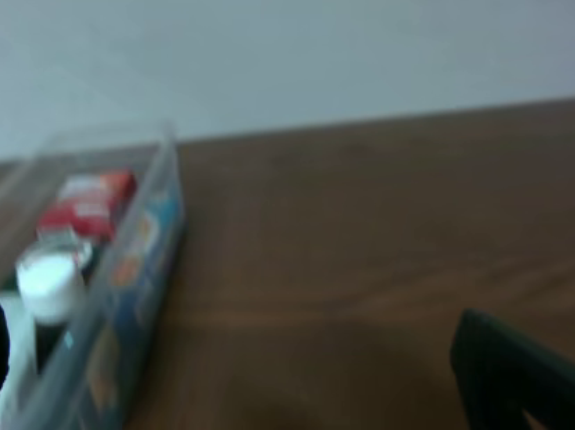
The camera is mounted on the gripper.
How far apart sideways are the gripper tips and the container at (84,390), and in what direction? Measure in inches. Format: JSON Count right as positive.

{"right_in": -2.8}

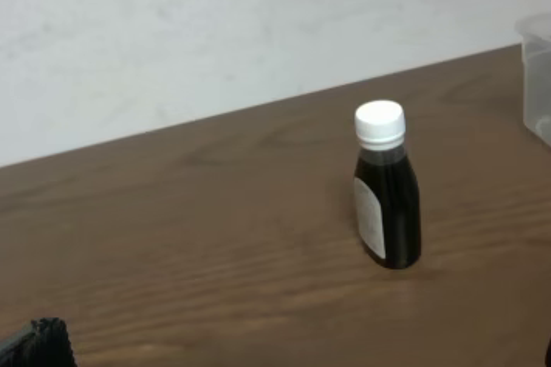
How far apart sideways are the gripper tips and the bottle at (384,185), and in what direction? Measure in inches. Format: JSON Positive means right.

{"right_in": 2.1}

